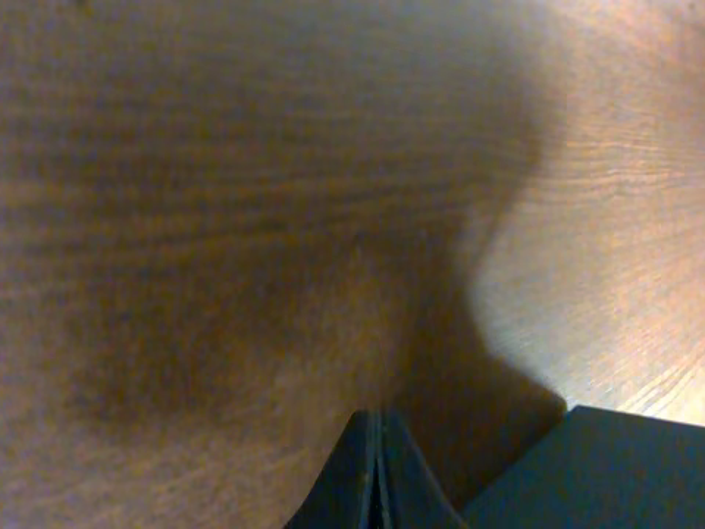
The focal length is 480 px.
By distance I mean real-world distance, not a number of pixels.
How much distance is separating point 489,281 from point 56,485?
0.549 ft

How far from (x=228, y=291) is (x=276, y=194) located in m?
0.032

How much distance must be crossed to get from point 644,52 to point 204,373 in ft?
1.246

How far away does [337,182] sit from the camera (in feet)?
0.514

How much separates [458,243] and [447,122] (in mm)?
50

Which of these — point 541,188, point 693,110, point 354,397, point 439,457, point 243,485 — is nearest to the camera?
point 243,485

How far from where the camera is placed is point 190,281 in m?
0.126

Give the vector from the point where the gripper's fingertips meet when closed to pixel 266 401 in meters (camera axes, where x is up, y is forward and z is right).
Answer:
(-0.006, 0.044, -0.029)

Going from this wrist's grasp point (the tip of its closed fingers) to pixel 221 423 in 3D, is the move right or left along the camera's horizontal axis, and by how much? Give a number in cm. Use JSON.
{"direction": "left", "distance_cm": 4.0}

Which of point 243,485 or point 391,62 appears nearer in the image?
point 243,485

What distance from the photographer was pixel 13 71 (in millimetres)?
104

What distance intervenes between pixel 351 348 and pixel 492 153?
115 mm

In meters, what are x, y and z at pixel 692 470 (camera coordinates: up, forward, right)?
(-0.081, 0.178, 0.134)

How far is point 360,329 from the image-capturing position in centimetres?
16.2

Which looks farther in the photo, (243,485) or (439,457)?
(439,457)

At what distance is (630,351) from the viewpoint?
0.310 m

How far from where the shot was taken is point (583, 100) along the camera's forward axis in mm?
274

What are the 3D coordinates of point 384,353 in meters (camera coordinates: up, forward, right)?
(-0.031, 0.168, 0.011)

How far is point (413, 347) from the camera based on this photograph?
17.7 centimetres

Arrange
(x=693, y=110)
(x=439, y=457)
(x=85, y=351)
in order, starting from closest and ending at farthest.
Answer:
(x=85, y=351) < (x=439, y=457) < (x=693, y=110)

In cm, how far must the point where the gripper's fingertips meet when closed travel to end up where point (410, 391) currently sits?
8.4

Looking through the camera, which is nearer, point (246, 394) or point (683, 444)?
point (246, 394)

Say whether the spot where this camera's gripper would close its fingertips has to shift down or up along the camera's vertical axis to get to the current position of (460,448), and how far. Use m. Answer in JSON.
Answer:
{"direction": "down", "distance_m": 0.042}

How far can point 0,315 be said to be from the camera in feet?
0.334

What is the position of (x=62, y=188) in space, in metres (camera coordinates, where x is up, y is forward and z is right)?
(0.017, 0.109, -0.064)

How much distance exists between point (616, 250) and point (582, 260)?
4.9 centimetres

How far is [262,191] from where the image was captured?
14.0cm
